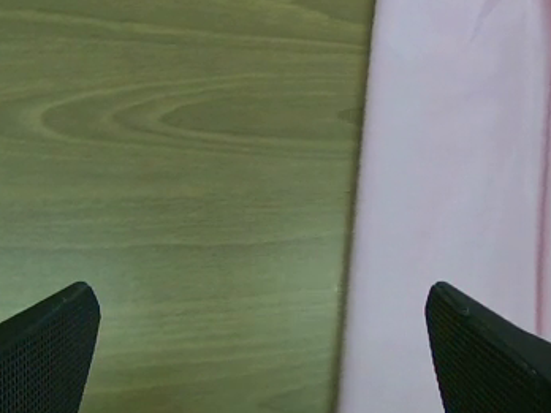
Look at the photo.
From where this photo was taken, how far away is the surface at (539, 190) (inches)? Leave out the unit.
14.0
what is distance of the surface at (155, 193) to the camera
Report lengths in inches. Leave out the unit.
12.0
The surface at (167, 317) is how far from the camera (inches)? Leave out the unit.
11.6
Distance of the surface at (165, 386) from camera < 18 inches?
Yes.
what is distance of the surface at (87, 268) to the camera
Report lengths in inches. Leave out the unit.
11.4
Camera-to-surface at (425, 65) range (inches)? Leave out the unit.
14.1
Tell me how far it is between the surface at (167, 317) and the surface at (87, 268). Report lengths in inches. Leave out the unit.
1.7
